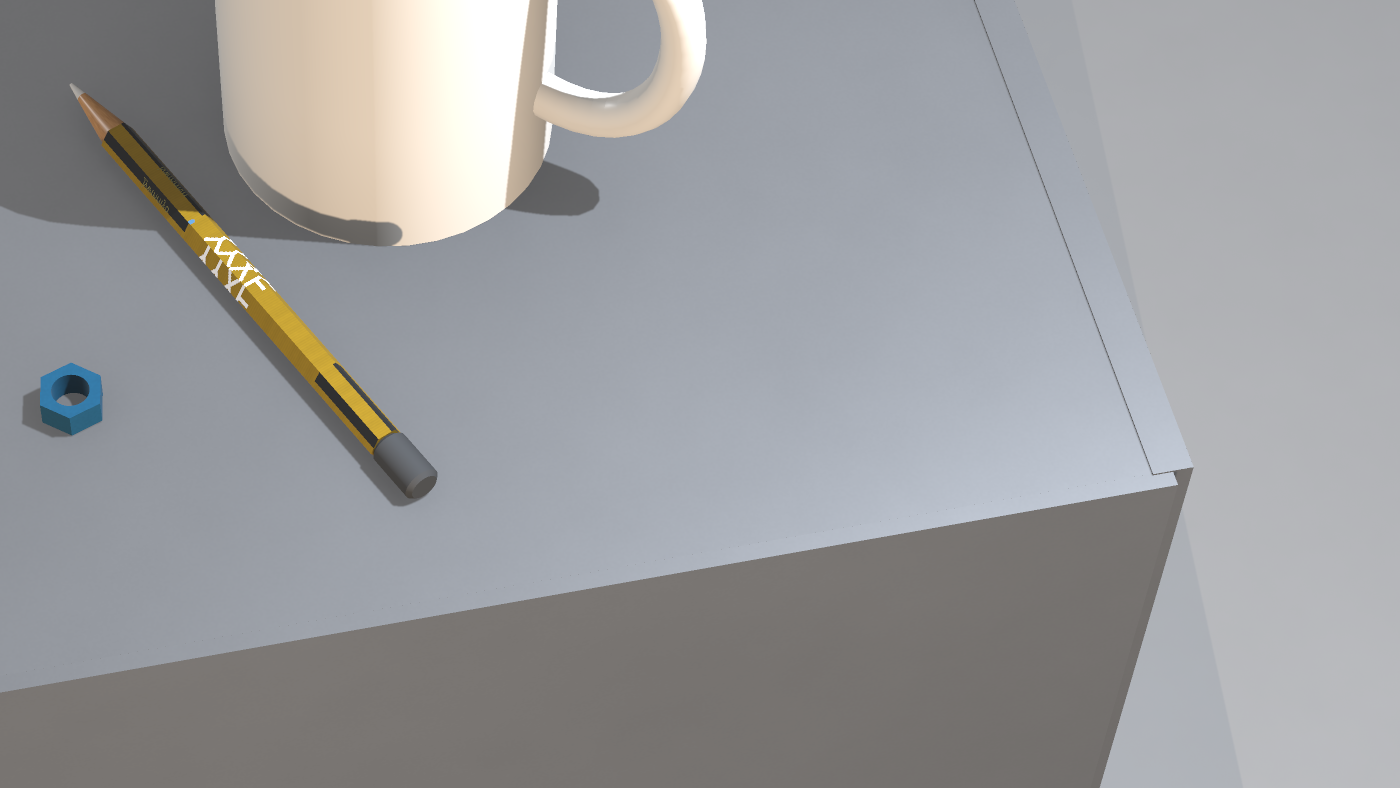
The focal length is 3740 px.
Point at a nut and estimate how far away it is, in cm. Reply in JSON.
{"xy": [68, 384], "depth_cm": 81.2}
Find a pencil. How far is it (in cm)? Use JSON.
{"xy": [262, 302], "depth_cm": 82.2}
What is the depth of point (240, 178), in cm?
85.2
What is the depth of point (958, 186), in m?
0.863
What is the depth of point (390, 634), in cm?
78.9
